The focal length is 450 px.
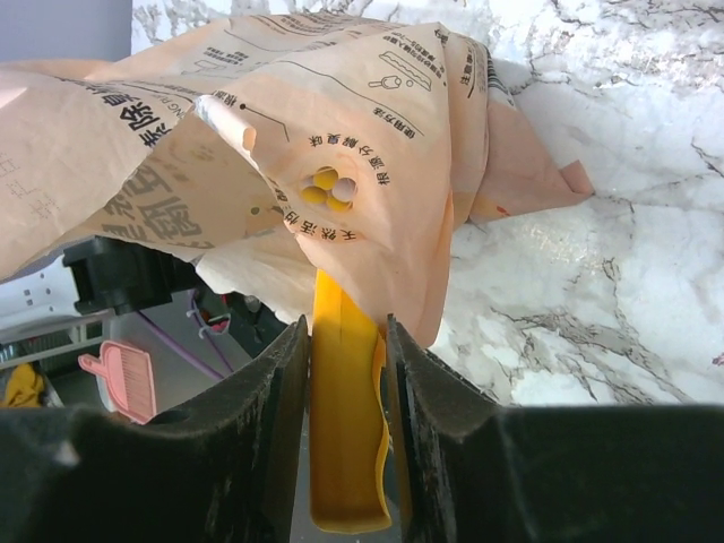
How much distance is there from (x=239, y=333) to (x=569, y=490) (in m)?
0.52

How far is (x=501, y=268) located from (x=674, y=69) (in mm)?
140

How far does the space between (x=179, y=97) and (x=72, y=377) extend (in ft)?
9.21

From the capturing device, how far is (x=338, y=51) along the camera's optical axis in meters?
0.18

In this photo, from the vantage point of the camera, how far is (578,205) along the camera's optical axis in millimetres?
257

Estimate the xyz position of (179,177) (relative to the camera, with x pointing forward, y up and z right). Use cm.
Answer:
(23.2, 5.1, -9.7)

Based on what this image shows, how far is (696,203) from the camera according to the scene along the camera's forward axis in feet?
0.72

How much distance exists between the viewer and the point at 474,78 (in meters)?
0.21

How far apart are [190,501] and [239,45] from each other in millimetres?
259

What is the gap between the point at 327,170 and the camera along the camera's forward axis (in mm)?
157

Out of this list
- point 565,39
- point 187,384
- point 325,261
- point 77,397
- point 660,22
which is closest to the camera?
point 325,261

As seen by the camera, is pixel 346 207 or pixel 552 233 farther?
pixel 552 233

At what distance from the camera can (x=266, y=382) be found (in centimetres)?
9.6

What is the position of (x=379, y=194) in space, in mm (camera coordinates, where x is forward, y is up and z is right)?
(157, 28, 5)

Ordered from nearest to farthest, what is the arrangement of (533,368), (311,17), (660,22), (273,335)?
(660,22) → (311,17) → (533,368) → (273,335)

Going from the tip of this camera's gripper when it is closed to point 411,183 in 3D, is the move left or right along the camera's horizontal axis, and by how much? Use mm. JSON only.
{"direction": "right", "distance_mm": 23}

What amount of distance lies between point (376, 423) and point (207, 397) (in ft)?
0.20

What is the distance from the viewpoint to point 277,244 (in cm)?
21.8

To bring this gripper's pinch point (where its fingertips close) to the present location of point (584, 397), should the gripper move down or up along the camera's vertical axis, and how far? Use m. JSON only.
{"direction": "down", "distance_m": 0.058}

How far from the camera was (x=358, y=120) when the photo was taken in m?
0.16

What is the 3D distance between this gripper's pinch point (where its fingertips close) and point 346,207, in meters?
0.04

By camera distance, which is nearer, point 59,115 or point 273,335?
point 59,115

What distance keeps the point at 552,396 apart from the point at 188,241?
242 mm

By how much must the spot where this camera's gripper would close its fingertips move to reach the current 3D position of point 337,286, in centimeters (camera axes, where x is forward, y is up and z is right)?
(0.4, 1.5, -0.3)

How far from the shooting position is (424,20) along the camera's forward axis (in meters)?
0.30

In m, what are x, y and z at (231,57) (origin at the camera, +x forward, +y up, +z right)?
(0.247, 0.122, -0.075)

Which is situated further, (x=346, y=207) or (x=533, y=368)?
(x=533, y=368)
